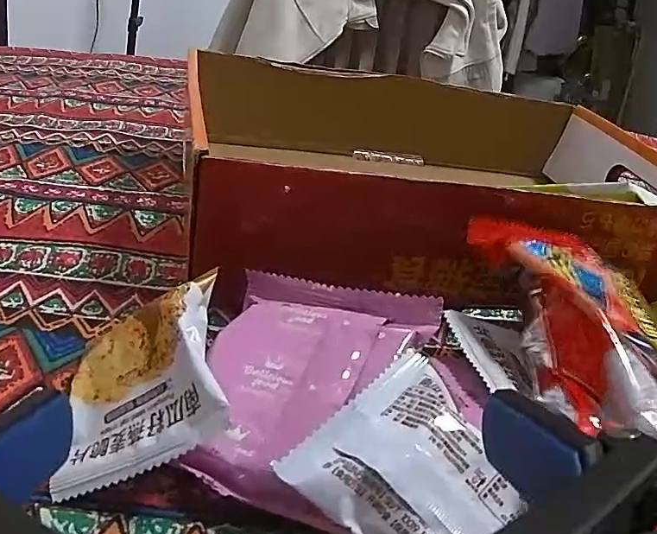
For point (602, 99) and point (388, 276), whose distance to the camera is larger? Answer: Point (602, 99).
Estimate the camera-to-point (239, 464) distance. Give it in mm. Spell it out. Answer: One hundred seventy-five millimetres.
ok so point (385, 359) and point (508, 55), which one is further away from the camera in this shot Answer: Point (508, 55).
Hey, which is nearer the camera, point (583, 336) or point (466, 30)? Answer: Point (583, 336).
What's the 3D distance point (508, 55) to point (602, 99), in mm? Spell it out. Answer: One thousand ten millimetres.
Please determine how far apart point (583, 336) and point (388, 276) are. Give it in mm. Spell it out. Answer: One hundred one millimetres.
